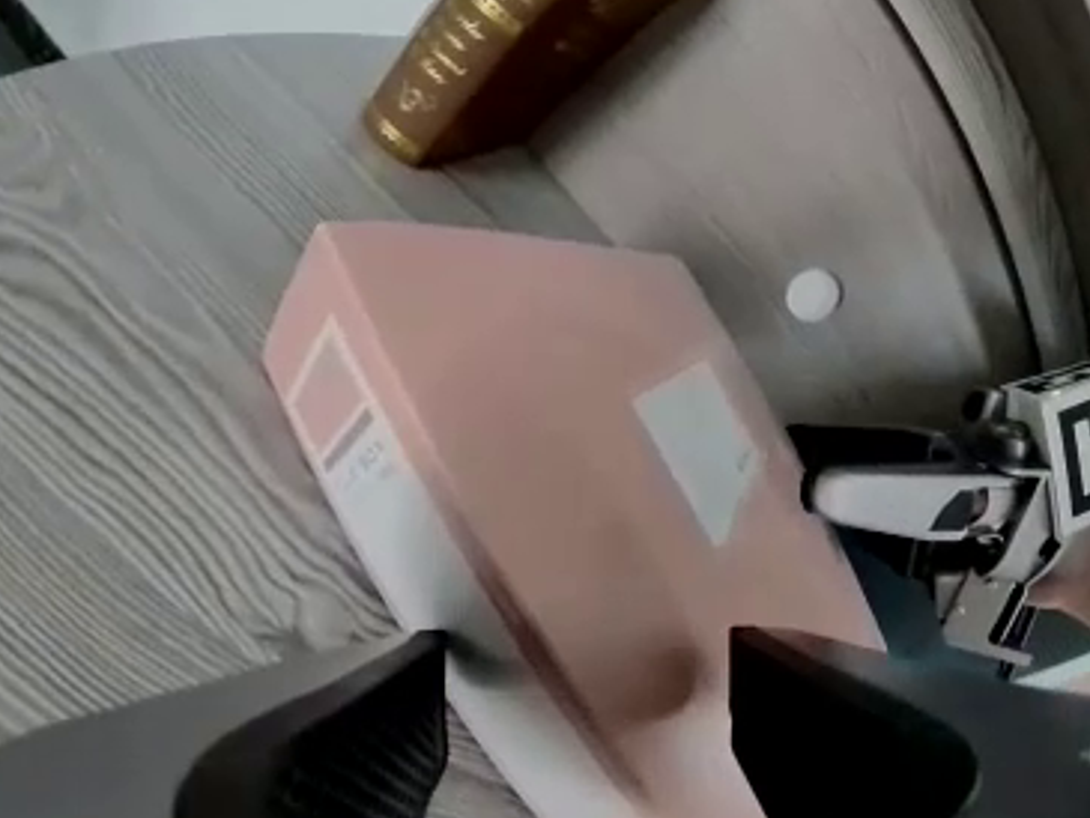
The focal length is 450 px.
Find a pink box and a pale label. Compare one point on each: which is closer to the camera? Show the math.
Pink box: pixel (545, 473), depth: about 10.5 cm
Pale label: pixel (694, 452), depth: about 15.9 cm
Depths: 10.5 < 15.9
Closer: pink box
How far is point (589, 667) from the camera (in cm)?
9.7
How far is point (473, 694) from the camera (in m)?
0.102
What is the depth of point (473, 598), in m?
0.090
